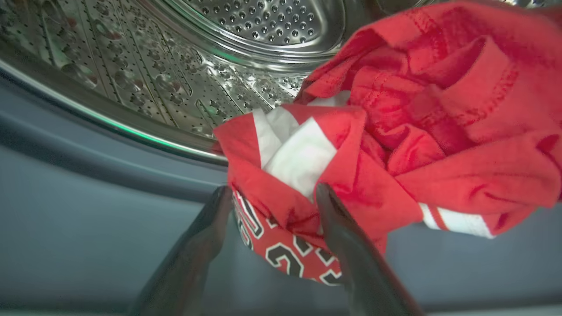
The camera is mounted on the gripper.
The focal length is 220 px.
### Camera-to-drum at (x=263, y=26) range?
0.330 m

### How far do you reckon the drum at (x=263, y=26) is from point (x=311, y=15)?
0.075 m

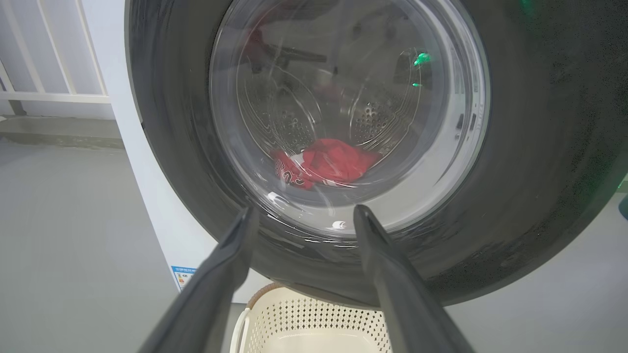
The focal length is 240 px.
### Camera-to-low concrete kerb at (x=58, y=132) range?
1.163 m

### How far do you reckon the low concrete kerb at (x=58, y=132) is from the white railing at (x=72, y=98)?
0.189 m

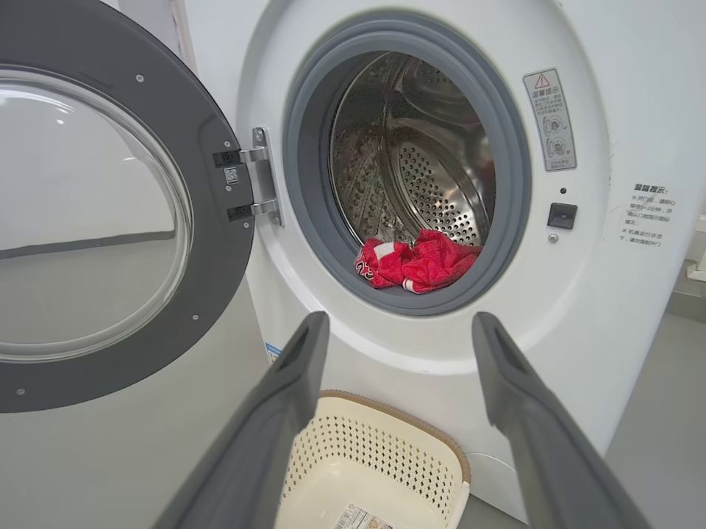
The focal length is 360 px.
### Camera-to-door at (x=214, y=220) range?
0.509 m

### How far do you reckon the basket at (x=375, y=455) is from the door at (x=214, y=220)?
0.442 m

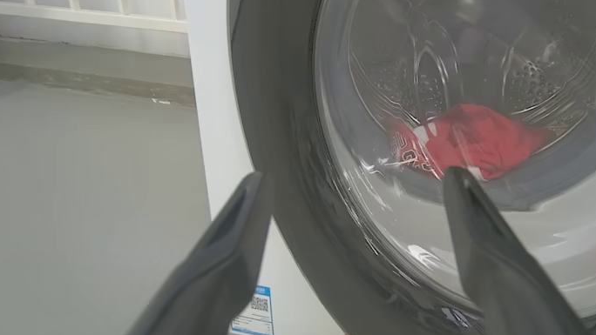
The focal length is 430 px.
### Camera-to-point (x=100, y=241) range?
0.920 m

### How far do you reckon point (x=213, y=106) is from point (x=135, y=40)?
1.285 m

